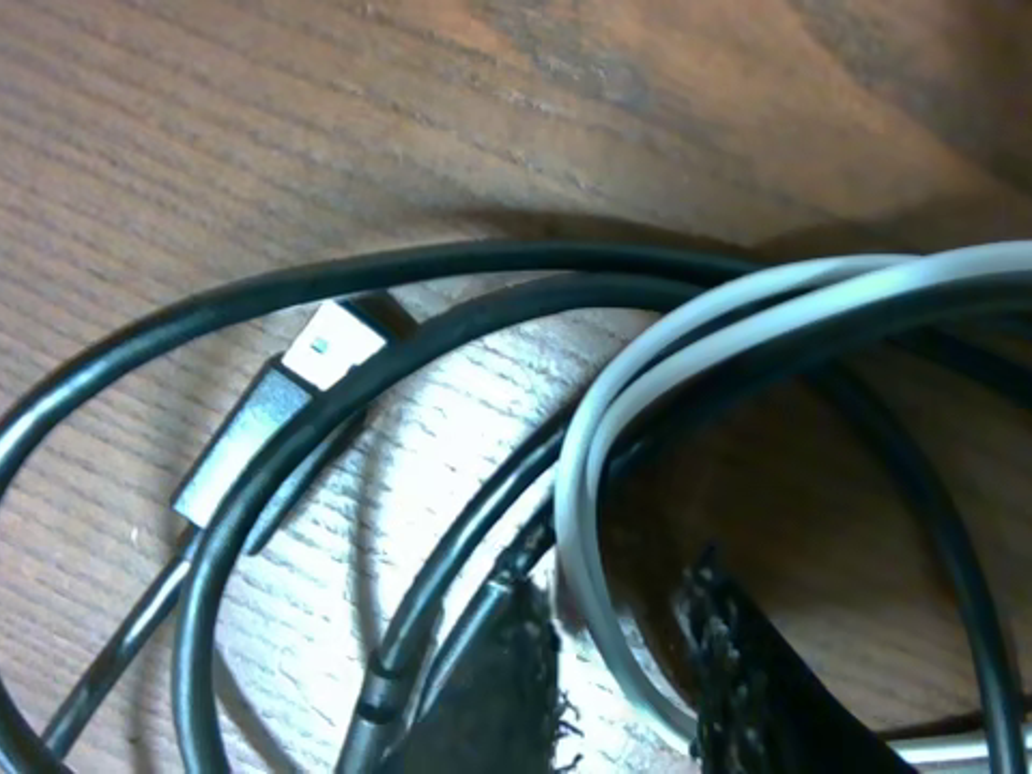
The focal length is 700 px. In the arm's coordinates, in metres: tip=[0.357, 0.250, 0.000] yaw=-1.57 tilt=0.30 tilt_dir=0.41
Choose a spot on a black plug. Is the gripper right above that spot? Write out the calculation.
Black plug: pixel (235, 448)
Spot straight below the gripper: (602, 640)
Gap right in the image: about -0.057 m
Gap up in the image: about 0.023 m
Image right, in the arm's axes = (cos(yaw), sin(yaw)) = (cos(-1.57), sin(-1.57)) = (0.001, -1.000)
Image up, in the arm's axes = (-sin(yaw), cos(yaw)) = (1.000, 0.001)
Move = gap right * image right + gap up * image up = -0.057 * (0.001, -1.000) + 0.023 * (1.000, 0.001) = (0.023, 0.057) m
New position = tip + move = (0.357, 0.250) + (0.023, 0.057) = (0.380, 0.307) m
Distance to move = sqrt(0.023^2 + 0.057^2) = 0.061 m
Lined up (within 0.02 m)? 0.061 >= 0.02, so no
